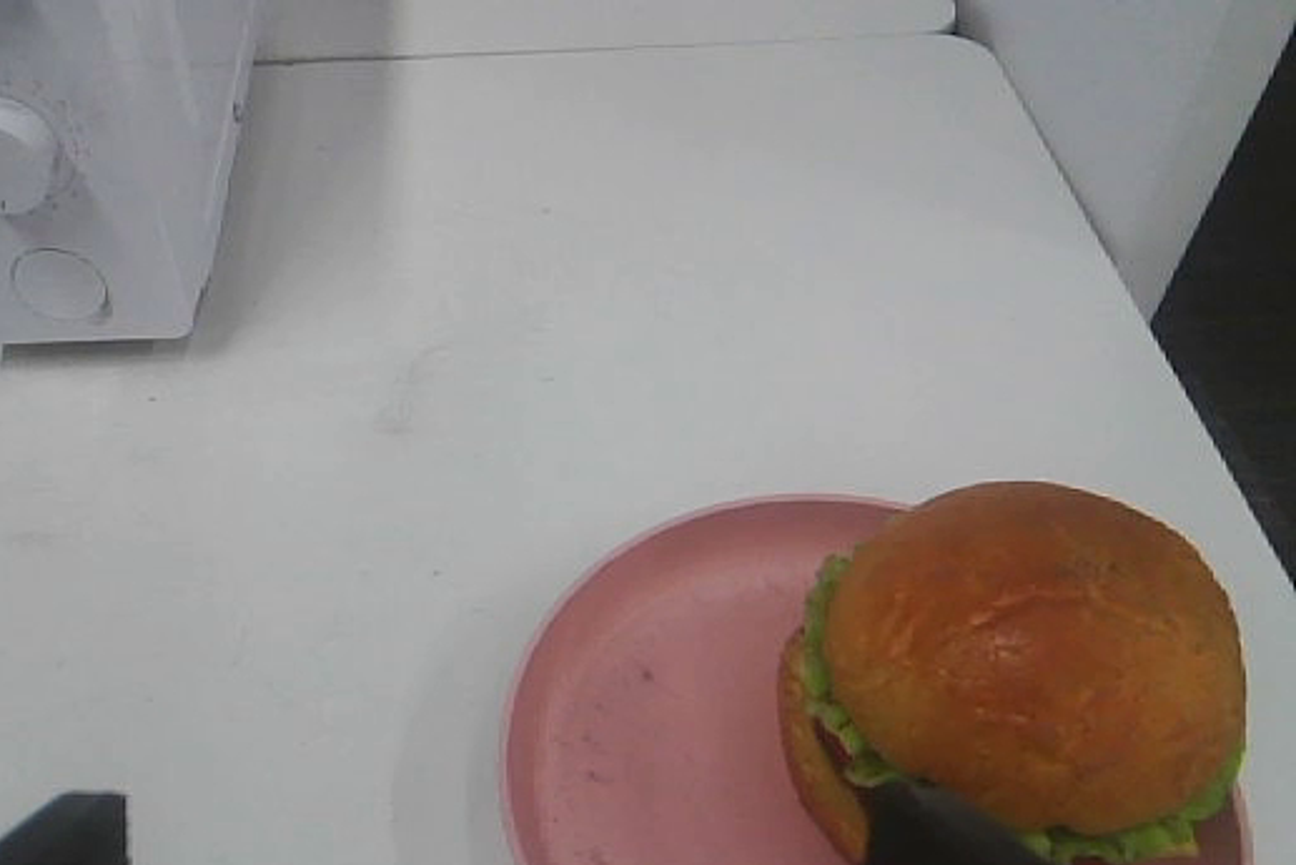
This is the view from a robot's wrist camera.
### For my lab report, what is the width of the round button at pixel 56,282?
3.6 cm

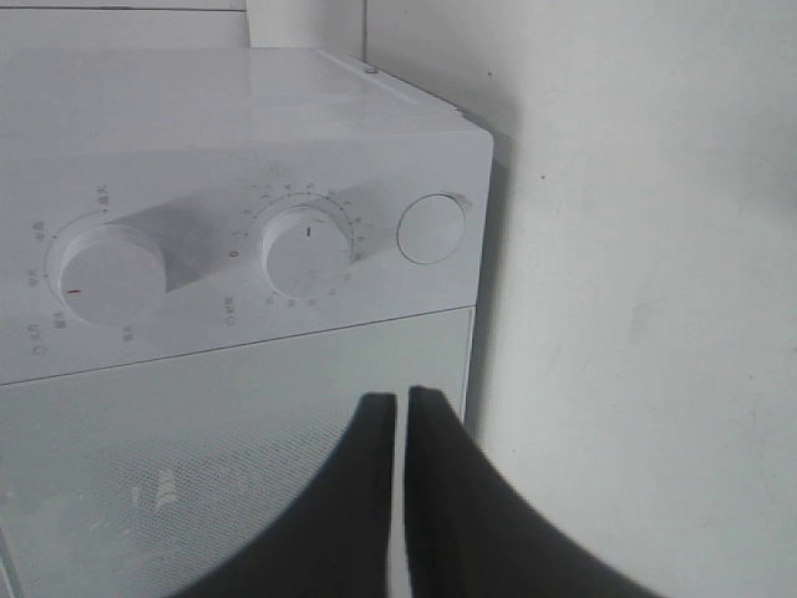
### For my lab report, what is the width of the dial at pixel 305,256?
3.6 cm

